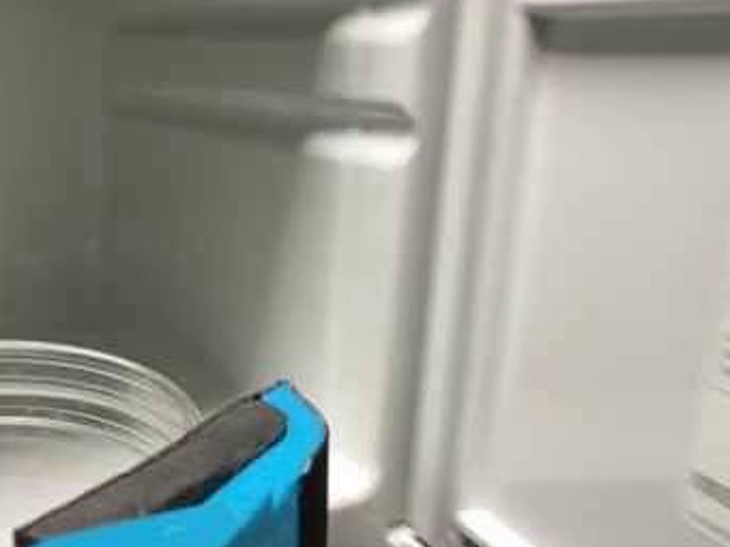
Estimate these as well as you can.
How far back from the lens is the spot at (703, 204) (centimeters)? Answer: about 27.6 centimeters
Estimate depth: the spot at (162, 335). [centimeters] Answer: about 57.6 centimeters
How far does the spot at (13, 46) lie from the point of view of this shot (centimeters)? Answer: about 54.8 centimeters
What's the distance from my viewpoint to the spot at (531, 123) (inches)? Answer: about 13.4 inches
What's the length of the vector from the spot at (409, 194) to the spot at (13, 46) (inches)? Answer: about 11.7 inches
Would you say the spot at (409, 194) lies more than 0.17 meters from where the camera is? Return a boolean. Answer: true
